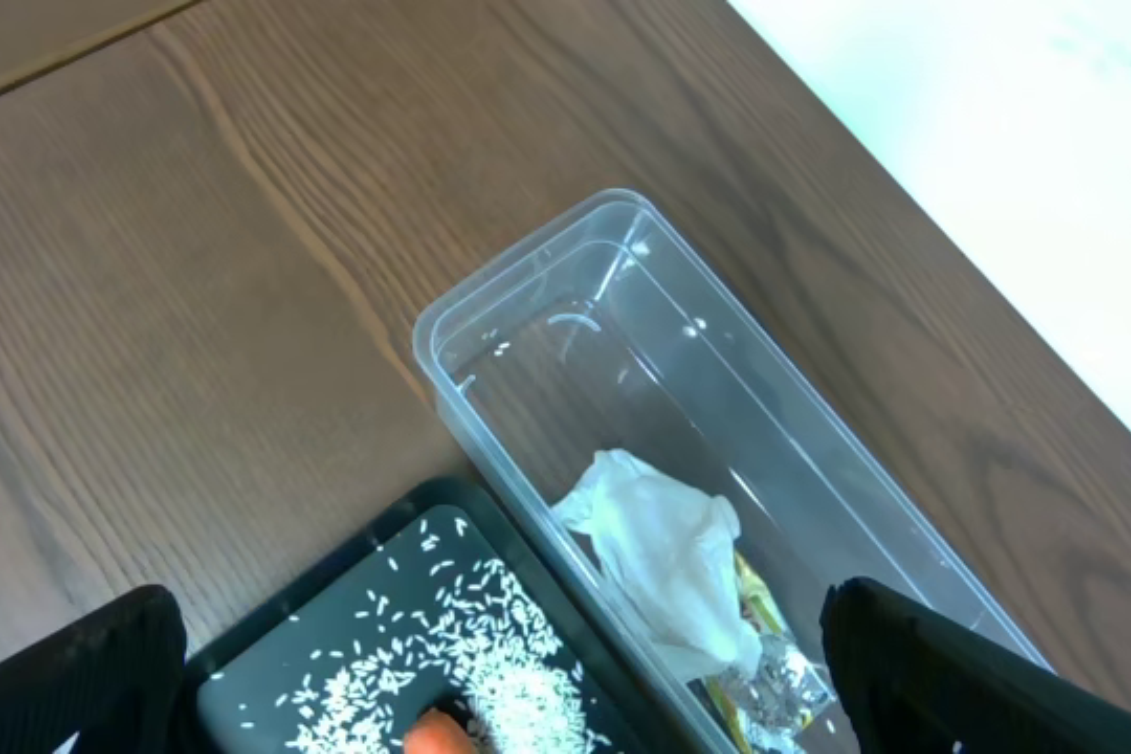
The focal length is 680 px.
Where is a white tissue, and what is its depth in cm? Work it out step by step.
Position in the image: (660, 526)
Endpoints: (594, 454), (757, 659)
Span in pixels = sqrt((757 - 594)^2 + (659 - 454)^2) = 262 px
Real span: about 13.0 cm
Depth = focal length * real span / span in pixels = 680 * 13.0 / 262 = 33.7 cm
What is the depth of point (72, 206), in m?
0.383
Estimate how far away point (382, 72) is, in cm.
44.1
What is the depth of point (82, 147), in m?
0.394
